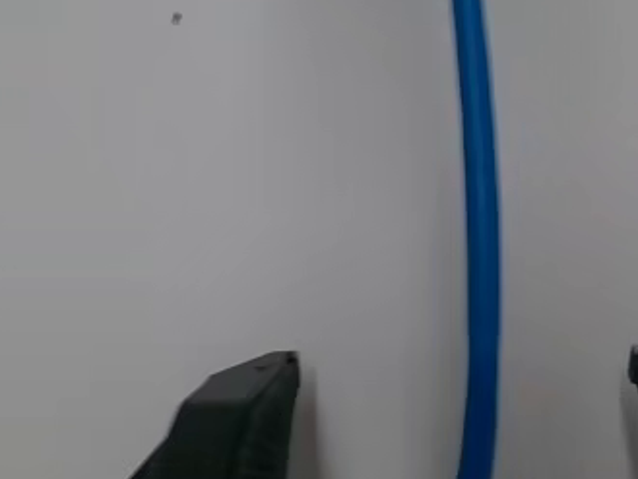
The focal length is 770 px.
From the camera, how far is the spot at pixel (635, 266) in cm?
12

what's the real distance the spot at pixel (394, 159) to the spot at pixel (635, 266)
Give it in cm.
4

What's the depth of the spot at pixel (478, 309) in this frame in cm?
12

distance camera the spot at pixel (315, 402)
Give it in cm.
12

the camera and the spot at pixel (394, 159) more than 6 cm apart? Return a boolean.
true

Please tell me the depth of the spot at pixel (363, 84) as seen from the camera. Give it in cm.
13

